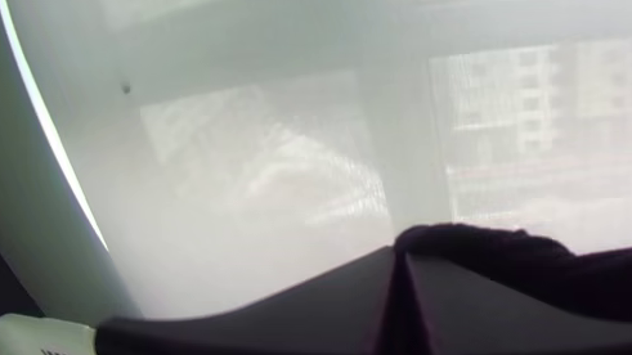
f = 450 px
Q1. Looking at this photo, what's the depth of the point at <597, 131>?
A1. approx. 451 mm

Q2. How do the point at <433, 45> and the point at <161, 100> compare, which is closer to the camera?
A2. the point at <433, 45>

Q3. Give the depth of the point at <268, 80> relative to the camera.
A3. approx. 509 mm

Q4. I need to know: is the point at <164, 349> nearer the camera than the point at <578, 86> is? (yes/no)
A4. yes

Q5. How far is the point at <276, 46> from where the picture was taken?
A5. approx. 485 mm

